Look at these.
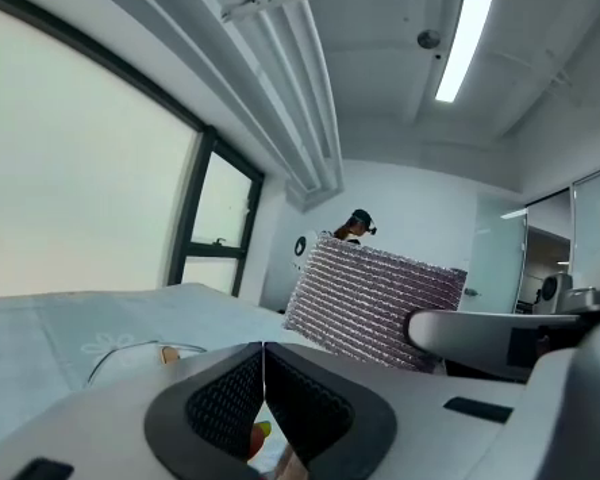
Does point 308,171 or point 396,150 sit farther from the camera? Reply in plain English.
Point 396,150 is the farther one.
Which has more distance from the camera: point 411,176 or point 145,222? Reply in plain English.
Point 411,176 is more distant.
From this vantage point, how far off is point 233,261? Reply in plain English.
Roughly 2.01 m from the viewpoint.
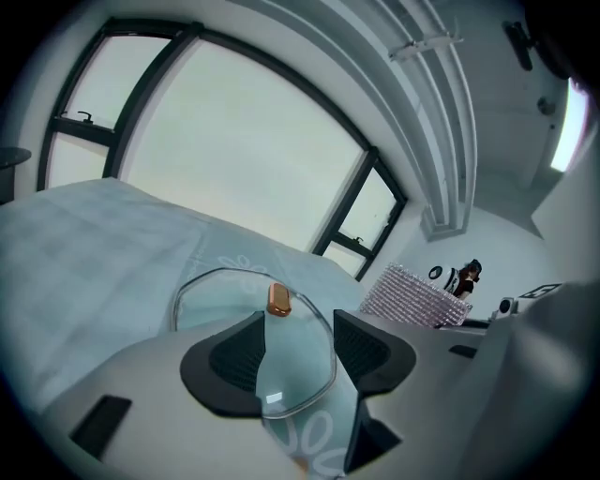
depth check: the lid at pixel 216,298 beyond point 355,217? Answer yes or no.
no
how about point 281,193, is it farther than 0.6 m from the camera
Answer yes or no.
yes
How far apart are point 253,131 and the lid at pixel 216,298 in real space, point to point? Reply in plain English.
About 0.99 m.
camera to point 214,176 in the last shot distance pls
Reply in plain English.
Approximately 0.79 m.
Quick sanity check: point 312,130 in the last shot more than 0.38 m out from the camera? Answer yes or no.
yes
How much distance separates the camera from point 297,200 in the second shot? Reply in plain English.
Somewhere near 1.09 m.
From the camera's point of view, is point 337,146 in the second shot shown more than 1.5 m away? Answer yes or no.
no
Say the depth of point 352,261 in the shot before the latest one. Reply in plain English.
Its depth is about 0.16 m.
